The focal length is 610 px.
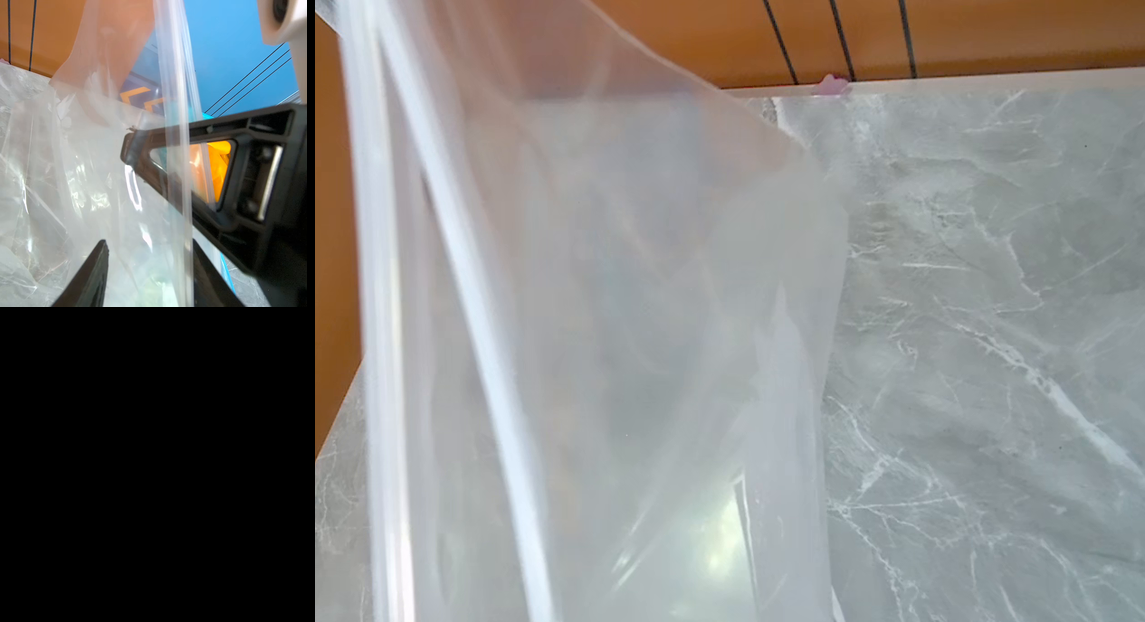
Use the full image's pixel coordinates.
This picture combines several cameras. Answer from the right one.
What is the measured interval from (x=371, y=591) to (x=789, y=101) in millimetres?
427

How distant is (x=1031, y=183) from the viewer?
1.142 feet

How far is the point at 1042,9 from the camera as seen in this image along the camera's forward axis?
14.43 inches

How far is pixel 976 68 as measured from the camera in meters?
0.408

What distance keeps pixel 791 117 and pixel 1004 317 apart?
172 mm

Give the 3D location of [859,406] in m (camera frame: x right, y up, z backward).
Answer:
(0.061, -0.045, -0.327)

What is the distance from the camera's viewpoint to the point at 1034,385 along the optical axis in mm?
307

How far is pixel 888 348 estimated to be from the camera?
0.336 m

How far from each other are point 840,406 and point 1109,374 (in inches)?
4.07

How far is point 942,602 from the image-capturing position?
0.280m

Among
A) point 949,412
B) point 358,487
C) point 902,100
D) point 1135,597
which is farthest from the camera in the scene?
point 358,487

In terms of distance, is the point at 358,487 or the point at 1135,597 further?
the point at 358,487

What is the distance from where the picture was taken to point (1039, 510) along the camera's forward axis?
0.286 metres

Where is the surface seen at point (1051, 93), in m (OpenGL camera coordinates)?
(0.148, 0.096, -0.364)

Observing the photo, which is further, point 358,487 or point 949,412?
point 358,487

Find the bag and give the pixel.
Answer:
(607, 325)

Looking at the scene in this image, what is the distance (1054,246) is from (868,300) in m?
0.078

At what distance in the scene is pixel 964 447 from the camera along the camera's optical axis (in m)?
0.305
